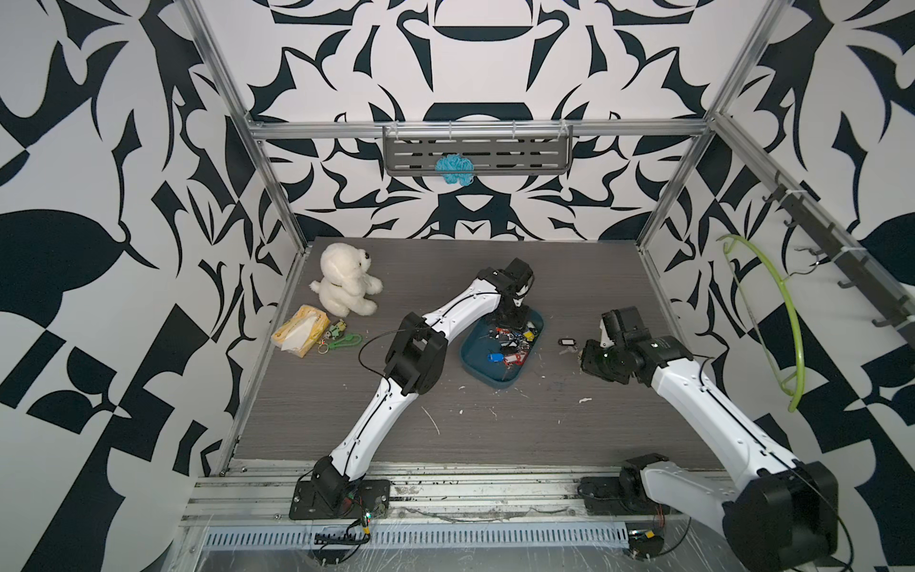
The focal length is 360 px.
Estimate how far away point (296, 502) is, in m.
0.744
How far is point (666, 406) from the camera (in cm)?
55.0
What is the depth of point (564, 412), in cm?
87.7
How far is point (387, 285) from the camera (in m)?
1.108
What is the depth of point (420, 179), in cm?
108.2
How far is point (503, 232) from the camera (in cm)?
123.6
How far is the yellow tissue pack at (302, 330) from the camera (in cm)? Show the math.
Edge pixels: (283, 350), (322, 311)
Physical span: about 13.9 cm
Apparent span = sqrt((322 - 283)^2 + (350 - 311)^2) = 55 px
Distance from the camera = focal length * physical span / apparent span = 360 * 13.9 / 55 = 91.0 cm
